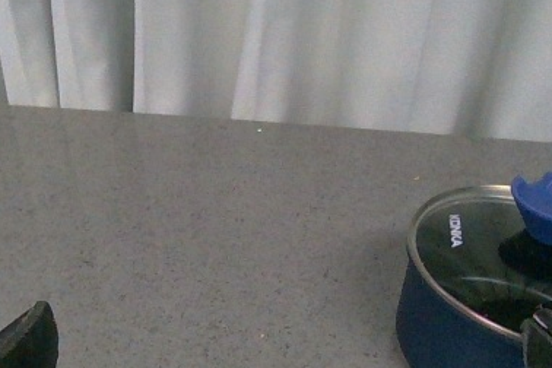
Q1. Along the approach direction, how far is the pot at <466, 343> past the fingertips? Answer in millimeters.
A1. In the gripper's forward direction, the gap from the tips to the pot at <466, 343> measures 175 millimeters.

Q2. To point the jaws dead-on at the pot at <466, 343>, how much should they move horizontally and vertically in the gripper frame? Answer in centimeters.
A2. To center the pot at <466, 343> on the tool axis, the gripper moves 12.9 centimeters to the right and 17.0 centimeters down.

